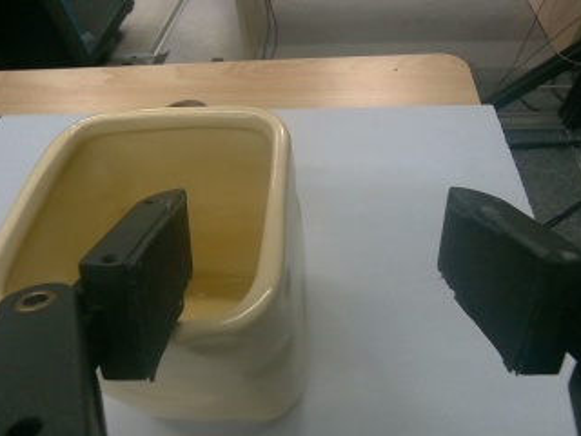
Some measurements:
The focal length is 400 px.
How far back from the lens is point column 360, row 124? Reply in plain English. Answer: The depth is 0.29 metres.
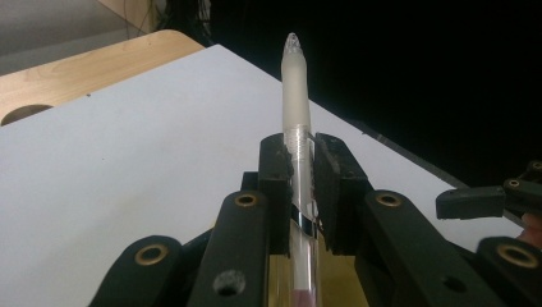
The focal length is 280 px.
How far back from the lens is point column 104, row 104? Reply in plain English. Answer: The depth is 0.29 metres.
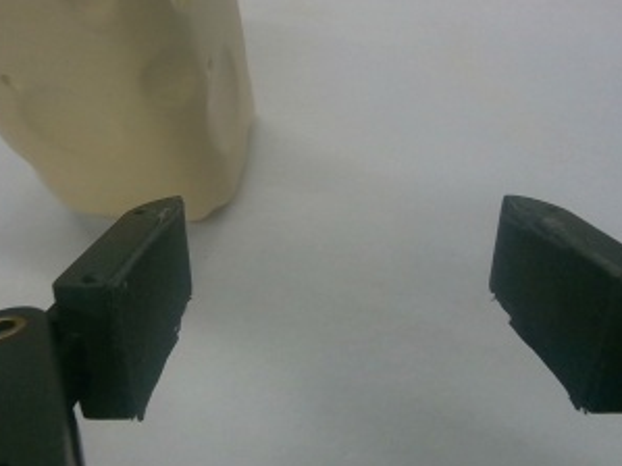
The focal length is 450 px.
How far back from the lens is point column 498, row 323? Reply in plain English. Answer: The depth is 0.17 metres.
